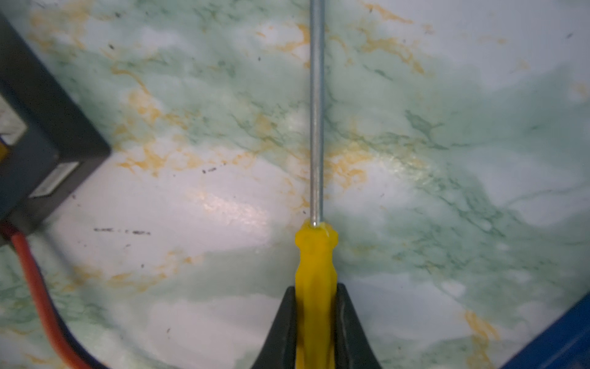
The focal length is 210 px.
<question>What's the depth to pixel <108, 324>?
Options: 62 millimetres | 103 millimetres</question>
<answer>103 millimetres</answer>
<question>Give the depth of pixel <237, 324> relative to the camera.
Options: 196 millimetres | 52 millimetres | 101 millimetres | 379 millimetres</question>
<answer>101 millimetres</answer>
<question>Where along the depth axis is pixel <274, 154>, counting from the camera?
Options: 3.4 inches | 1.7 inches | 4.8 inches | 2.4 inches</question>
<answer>3.4 inches</answer>
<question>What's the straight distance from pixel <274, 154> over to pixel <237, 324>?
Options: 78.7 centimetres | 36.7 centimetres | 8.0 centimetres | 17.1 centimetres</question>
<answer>8.0 centimetres</answer>
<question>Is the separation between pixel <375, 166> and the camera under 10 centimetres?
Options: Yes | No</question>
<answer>Yes</answer>
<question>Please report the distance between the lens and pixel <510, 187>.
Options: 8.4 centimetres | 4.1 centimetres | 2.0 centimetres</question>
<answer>8.4 centimetres</answer>
